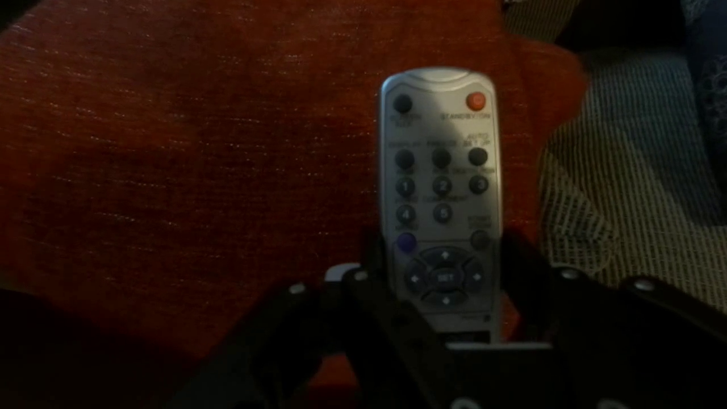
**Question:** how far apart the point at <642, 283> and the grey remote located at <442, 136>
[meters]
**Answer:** 0.080

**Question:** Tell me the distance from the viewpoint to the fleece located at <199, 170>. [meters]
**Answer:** 0.285

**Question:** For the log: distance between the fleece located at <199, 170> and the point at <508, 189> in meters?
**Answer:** 0.204

